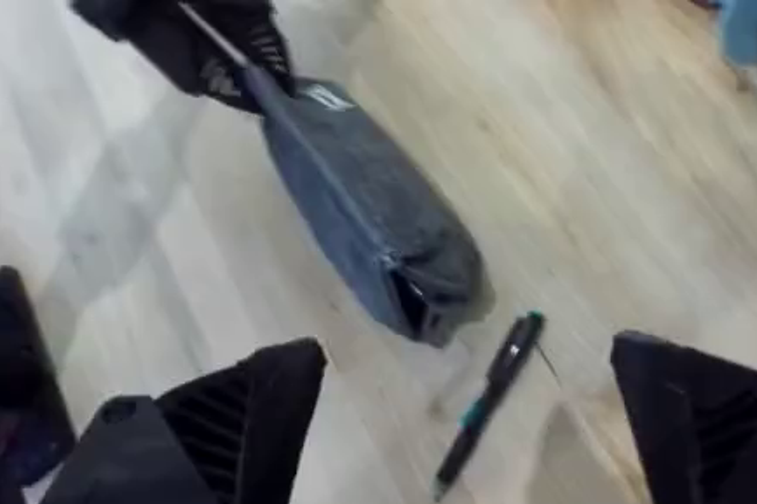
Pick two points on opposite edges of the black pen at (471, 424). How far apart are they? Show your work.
Real span ≈ 13.7 cm
Edge pixels: (433, 488), (539, 312)
Span in the image = √((539 − 433)² + (488 − 312)²) = 205 px
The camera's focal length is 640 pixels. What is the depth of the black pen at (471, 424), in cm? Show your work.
Distance from the camera = focal length × real span / span in the image = 640 × 13.7 / 205 = 42.8 cm
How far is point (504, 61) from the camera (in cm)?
47.1
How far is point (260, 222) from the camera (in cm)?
52.0
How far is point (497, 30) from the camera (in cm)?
47.8
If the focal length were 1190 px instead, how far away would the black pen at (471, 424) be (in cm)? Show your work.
Distance from the camera = focal length × real span / span in the image = 1190 × 13.7 / 205 = 79.5 cm
